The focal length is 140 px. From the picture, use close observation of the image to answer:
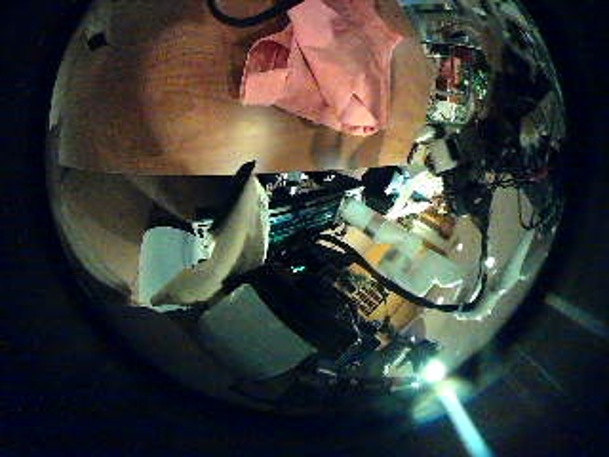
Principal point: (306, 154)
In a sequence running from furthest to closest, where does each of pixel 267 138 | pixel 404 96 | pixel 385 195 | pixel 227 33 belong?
pixel 385 195
pixel 404 96
pixel 267 138
pixel 227 33

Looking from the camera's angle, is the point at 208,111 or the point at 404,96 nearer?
the point at 208,111

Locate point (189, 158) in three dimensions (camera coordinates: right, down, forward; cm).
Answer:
(-15.9, 0.6, 16.1)

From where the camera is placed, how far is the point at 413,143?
0.707 m

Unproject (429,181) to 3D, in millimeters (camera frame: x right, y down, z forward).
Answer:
(943, 213, 881)

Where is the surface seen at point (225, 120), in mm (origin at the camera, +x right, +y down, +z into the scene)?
(-109, -45, 176)

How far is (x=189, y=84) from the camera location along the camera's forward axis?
5.20 inches

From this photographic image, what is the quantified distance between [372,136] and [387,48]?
0.235 meters

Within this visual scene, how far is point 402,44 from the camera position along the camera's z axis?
352 millimetres

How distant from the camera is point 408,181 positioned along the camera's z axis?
2.906ft

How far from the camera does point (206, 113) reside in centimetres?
15.7

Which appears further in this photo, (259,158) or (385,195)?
(385,195)

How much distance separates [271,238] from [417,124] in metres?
0.859

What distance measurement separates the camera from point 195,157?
0.166 metres

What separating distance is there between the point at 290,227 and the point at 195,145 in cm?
35.8

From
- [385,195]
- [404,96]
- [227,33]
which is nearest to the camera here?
[227,33]

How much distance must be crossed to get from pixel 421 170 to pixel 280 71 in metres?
1.165

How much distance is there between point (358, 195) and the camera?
575mm

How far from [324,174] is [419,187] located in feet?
3.284

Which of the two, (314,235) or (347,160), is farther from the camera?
(314,235)

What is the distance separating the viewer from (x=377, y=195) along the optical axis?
2.971 feet

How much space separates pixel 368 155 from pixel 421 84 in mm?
525

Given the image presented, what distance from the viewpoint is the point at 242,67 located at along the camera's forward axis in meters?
0.162
